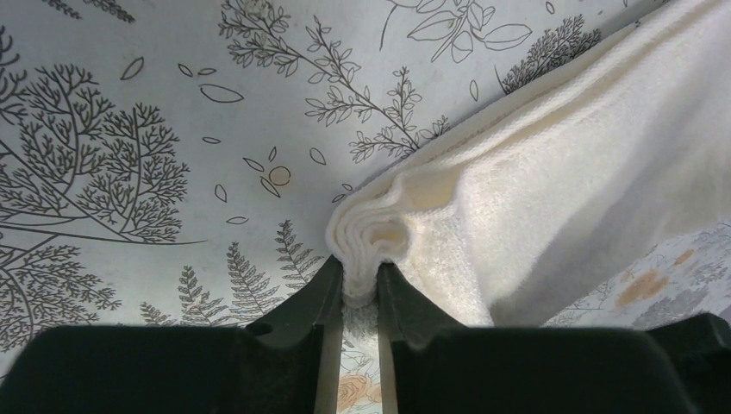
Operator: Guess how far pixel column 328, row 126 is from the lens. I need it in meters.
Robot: Approx. 0.120 m.
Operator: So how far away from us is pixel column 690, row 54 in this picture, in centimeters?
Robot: Approx. 14.5 cm.
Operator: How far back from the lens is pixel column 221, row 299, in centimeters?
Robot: Approx. 14.3 cm.
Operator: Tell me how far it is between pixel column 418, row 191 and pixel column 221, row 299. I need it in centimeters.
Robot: Approx. 8.6 cm.
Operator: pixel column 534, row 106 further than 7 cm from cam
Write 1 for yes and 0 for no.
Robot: 1
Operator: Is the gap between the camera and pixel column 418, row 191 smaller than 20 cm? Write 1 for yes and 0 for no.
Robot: 1
